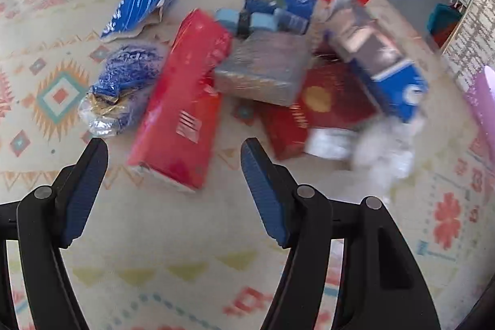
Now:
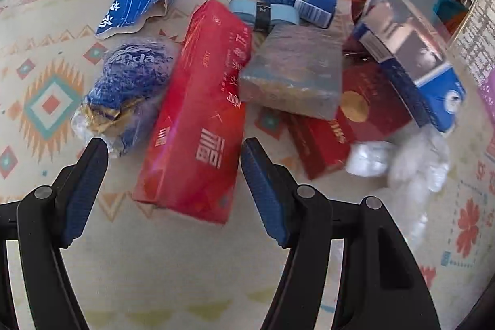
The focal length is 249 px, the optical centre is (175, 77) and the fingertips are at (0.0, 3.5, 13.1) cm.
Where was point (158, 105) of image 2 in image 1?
[149, 94]
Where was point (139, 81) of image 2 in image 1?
[134, 74]
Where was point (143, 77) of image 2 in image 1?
[138, 71]
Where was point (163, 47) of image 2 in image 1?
[155, 48]
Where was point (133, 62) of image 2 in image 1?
[130, 59]
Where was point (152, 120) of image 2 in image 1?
[143, 106]
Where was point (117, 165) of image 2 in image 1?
[114, 142]
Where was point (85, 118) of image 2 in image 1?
[89, 103]
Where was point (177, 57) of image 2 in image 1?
[167, 57]
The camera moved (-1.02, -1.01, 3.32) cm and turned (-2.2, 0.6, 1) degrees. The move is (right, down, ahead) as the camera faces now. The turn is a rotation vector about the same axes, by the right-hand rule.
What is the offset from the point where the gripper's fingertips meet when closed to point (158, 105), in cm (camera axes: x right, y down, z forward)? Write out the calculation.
In image 1: (149, 94)
Lens distortion: small
Corrected for the turn = (149, 94) rotated by (2.2, -0.6, -1) degrees = (147, 85)
Parallax in y = 85 − 105 = -20 px
Pixels from centre = 85 − 77 = 8 px
Depth = (focal length × move down − pixels from centre × move ahead) ÷ parallax = (249 × (-1.01) − 8 × 3.32) ÷ (-20) = (-251.49 − 26.56) ÷ (-20) = -278.05 ÷ (-20) = 13.9 cm
Right of the camera = (x − centre x) × depth ÷ focal length = (158 − 175) × 13.9 ÷ 249 = -0.9 cm
Down from the camera = (y − centre y) × depth ÷ focal length = (105 − 77) × 13.9 ÷ 249 = 1.6 cm
From the fingertips = (right, down, depth) − fingertips = (-0.9, 1.6, 13.9) − (0.0, 3.5, 13.1) = (-0.9, -1.9, 0.8) cm
Between the fingers? maybe
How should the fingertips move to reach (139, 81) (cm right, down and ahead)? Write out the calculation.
In image 1: (134, 74)
Lens distortion: small
Corrected for the turn = (134, 74) rotated by (2.2, -0.6, -1) degrees = (131, 65)
Parallax in y = 65 − 81 = -16 px
Pixels from centre = 65 − 77 = -12 px
Depth = (focal length × move down − pixels from centre × move ahead) ÷ parallax = (249 × (-1.01) − (-12) × 3.32) ÷ (-16) = (-251.49 − (-39.84)) ÷ (-16) = -211.65 ÷ (-16) = 13.2 cm
Right of the camera = (x − centre x) × depth ÷ focal length = (139 − 175) × 13.2 ÷ 249 = -1.9 cm
Down from the camera = (y − centre y) × depth ÷ focal length = (81 − 77) × 13.2 ÷ 249 = 0.2 cm
From the fingertips = (right, down, depth) − fingertips = (-1.9, 0.2, 13.2) − (0.0, 3.5, 13.1) = (-1.9, -3.3, 0.1) cm
Between the fingers? no
